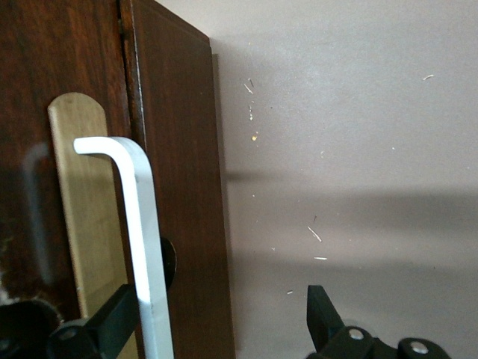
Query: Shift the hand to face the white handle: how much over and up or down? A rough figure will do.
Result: Depth aside, aligning with the white handle needs a move of 38 mm left and 76 mm up.
